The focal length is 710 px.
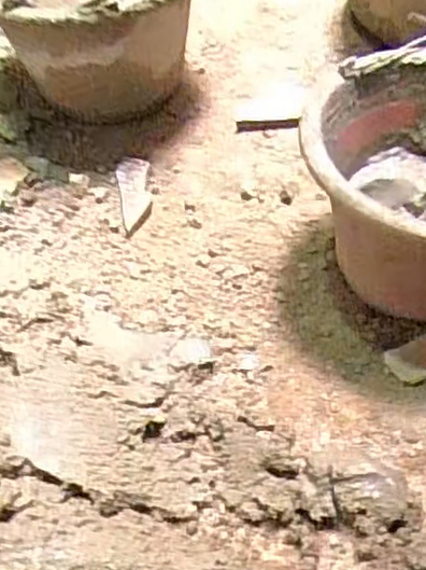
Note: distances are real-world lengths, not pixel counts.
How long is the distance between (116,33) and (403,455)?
0.47m

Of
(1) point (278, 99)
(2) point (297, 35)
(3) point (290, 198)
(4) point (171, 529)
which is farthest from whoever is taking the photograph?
(2) point (297, 35)

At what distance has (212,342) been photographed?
642 millimetres

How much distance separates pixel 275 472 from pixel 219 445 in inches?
2.02

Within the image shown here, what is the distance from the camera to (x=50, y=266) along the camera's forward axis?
0.72 metres

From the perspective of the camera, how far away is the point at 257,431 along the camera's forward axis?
555 mm

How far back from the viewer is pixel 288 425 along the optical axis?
56.8 cm

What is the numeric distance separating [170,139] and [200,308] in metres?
0.23

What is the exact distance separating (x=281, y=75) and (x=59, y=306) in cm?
41.4

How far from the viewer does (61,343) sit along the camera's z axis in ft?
2.09

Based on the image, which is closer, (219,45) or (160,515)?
(160,515)

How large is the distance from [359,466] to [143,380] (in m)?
0.20

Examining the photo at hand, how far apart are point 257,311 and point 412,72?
262 mm

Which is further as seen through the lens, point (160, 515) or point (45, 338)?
point (45, 338)

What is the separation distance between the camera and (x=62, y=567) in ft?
1.58

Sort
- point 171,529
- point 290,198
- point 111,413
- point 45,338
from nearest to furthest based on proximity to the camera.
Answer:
1. point 171,529
2. point 111,413
3. point 45,338
4. point 290,198

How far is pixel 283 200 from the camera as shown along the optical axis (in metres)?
0.77

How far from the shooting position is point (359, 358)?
619mm

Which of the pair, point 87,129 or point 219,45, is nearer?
point 87,129

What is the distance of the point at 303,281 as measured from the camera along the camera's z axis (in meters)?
0.70

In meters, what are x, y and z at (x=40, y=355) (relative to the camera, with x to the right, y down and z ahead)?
(-0.148, 0.061, 0.625)

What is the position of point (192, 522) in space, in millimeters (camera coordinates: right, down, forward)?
(-16, 176, 517)

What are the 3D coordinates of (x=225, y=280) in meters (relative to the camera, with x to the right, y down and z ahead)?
(0.012, -0.003, 0.700)
